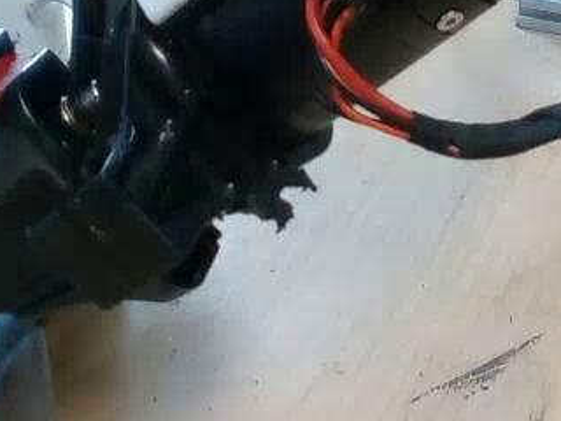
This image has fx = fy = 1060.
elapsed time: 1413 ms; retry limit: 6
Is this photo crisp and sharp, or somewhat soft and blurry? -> Somewhat soft and blurry
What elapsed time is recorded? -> The elapsed time recorded is 1413 ms.
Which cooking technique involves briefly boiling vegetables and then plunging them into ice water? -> Blanching
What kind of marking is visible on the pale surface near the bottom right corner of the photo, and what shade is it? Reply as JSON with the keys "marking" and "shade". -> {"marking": "scuff or scratch", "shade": "dark grey"}
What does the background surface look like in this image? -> A pale, scuffed flat surface
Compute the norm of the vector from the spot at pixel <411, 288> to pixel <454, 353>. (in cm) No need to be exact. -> 4
